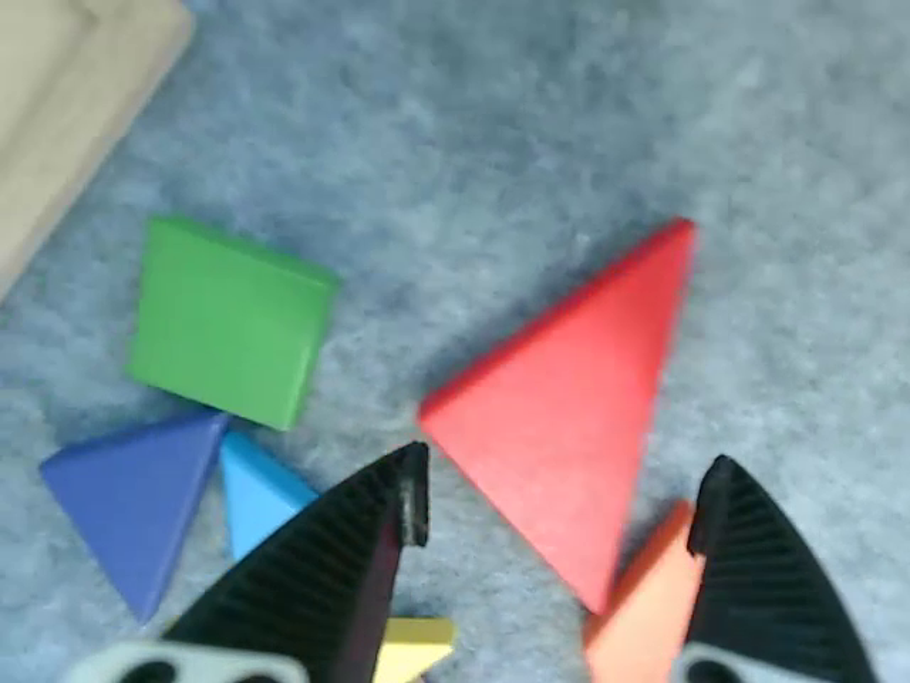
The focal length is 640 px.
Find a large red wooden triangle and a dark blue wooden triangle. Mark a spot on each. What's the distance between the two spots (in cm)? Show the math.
Large red wooden triangle: at (569, 384), depth ≈ 13.2 cm
Dark blue wooden triangle: at (134, 491), depth ≈ 14.3 cm
Difference in the image plane ≈ 9.8 cm
Depth difference = 14.3 − 13.2 = 1.1 cm
Distance = √(difference in the image plane² + depth difference²) = √(9.8² + 1.1²) = 9.9 cm
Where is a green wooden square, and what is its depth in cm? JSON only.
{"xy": [228, 322], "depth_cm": 12.8}
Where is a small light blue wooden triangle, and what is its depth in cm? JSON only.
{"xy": [258, 491], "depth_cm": 14.3}
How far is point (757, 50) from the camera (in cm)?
11.9
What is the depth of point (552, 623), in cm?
16.8
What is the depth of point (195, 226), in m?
0.124
